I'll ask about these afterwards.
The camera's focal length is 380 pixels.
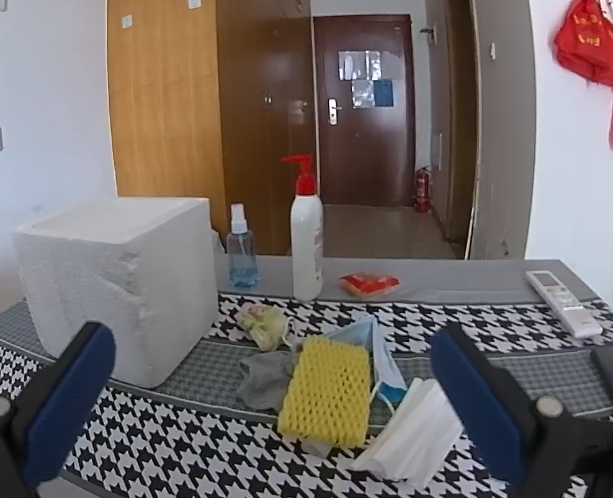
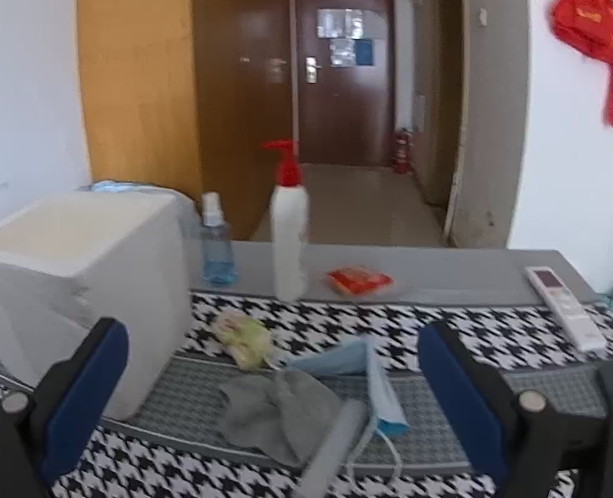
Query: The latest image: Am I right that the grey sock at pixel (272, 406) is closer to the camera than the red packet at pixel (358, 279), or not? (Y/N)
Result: Y
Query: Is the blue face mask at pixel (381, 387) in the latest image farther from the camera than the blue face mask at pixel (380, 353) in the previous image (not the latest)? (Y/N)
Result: N
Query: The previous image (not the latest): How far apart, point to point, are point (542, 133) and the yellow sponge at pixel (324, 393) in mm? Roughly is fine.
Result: 1343 millimetres
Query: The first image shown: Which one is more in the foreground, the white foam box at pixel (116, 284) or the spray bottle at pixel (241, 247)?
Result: the white foam box
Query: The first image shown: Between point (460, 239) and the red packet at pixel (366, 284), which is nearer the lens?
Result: the red packet at pixel (366, 284)
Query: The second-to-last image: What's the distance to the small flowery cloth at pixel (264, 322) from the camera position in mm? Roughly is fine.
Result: 427 millimetres
